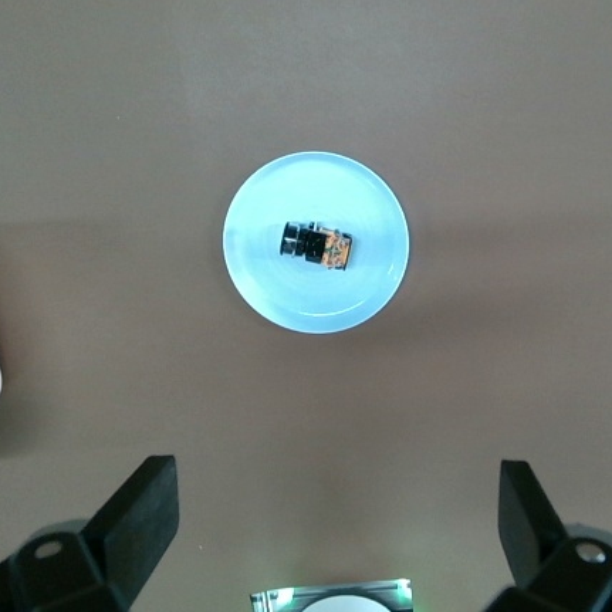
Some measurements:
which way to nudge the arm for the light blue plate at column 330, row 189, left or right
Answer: left
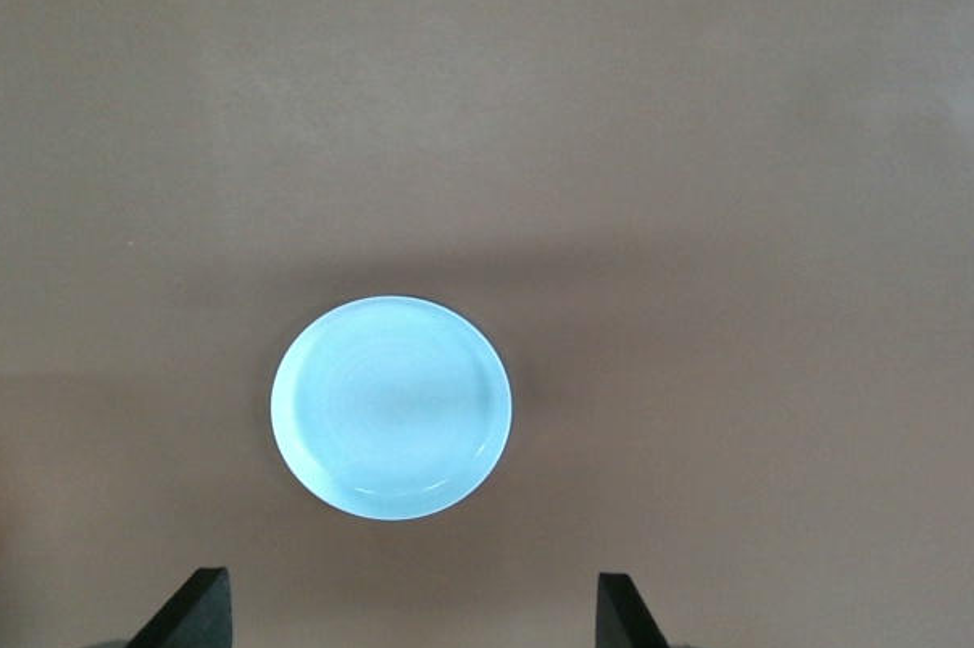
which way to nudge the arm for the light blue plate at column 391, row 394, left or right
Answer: left
